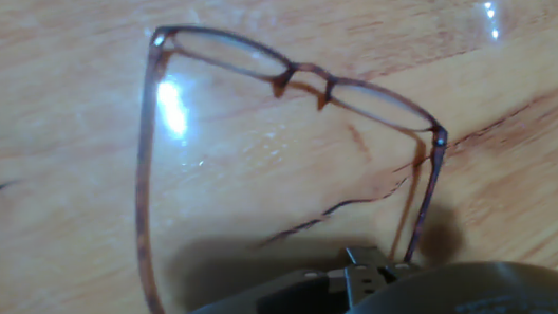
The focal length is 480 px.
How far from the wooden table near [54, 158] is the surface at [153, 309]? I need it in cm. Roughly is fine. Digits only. 8
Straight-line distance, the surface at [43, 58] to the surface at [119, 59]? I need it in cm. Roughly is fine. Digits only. 3
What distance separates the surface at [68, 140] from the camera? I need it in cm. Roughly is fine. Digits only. 20
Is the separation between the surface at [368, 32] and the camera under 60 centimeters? Yes
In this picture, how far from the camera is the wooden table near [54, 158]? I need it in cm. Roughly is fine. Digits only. 20
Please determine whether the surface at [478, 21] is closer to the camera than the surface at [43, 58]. No
